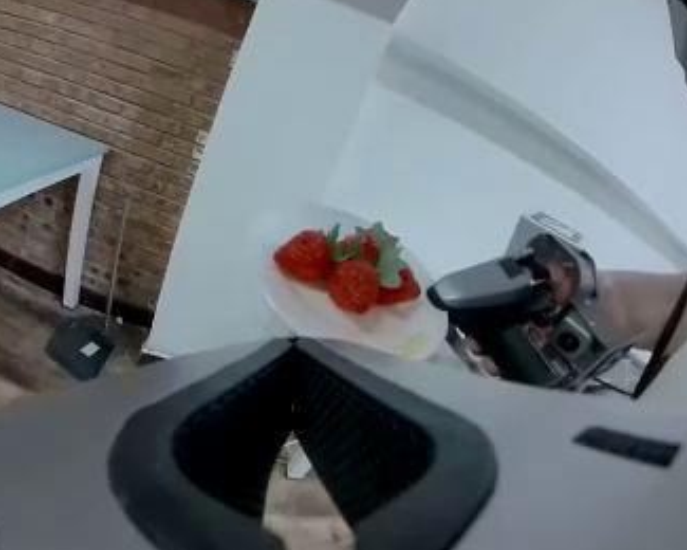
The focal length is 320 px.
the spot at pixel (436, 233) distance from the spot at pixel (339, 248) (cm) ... 130
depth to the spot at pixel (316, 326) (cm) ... 17
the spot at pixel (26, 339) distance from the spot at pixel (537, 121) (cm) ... 226
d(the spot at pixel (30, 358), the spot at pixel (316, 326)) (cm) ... 133
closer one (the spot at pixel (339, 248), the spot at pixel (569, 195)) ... spot at pixel (339, 248)
